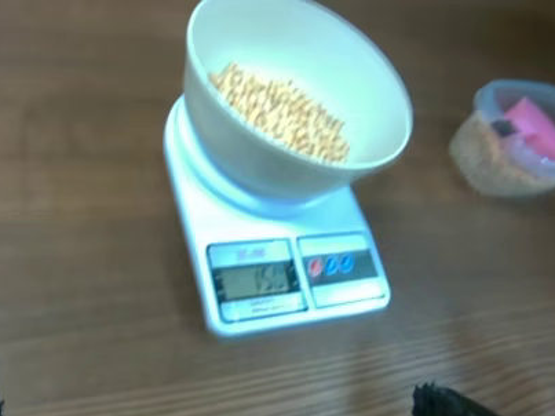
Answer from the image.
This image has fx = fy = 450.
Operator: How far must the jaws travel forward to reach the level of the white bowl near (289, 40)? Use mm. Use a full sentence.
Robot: The remaining forward travel before the fingers are even with the white bowl near (289, 40) is 328 millimeters.
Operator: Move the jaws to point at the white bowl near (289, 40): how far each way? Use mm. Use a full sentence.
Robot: In the wrist camera view, aligning the jaws with the white bowl near (289, 40) takes a move of 57 millimeters right and 65 millimeters up.
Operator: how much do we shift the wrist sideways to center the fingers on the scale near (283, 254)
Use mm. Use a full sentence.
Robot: The lateral shift required before the jaws line up with the scale near (283, 254) is 46 millimeters right.
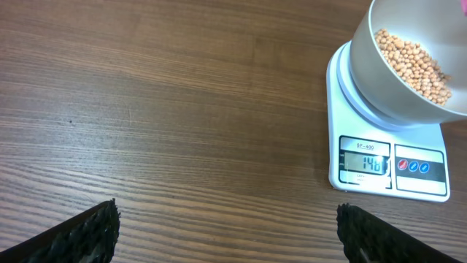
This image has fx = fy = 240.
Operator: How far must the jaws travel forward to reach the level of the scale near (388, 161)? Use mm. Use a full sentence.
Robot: The remaining forward travel before the fingers are even with the scale near (388, 161) is 165 millimeters.
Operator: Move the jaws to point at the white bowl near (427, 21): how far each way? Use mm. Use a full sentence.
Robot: In the wrist camera view, aligning the jaws with the white bowl near (427, 21) takes a move of 245 millimeters right and 67 millimeters up.
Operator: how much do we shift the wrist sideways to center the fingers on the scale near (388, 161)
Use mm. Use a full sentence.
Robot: The lateral shift required before the jaws line up with the scale near (388, 161) is 184 millimeters right.
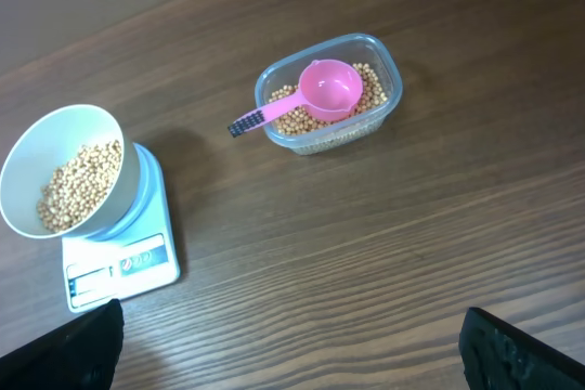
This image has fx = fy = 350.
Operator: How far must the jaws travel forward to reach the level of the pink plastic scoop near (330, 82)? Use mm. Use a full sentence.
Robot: The remaining forward travel before the fingers are even with the pink plastic scoop near (330, 82) is 384 millimeters.
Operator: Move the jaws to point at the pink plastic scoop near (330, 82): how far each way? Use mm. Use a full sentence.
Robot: In the wrist camera view, aligning the jaws with the pink plastic scoop near (330, 82) takes a move of 46 millimeters right and 16 millimeters up.
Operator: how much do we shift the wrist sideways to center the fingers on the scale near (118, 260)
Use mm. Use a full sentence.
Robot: The lateral shift required before the jaws line up with the scale near (118, 260) is 220 millimeters left.
